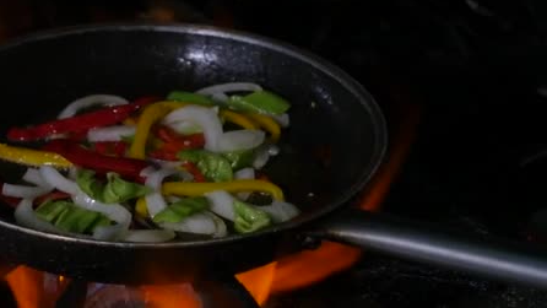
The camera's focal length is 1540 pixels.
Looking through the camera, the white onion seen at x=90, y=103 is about 0.940 meters away.
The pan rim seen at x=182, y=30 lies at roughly 0.965 meters from the camera.
